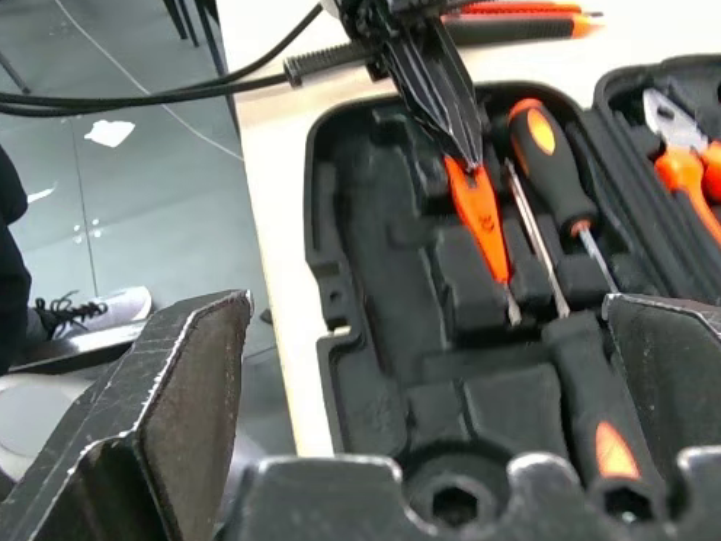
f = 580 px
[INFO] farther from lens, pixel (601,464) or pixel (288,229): Pixel (288,229).
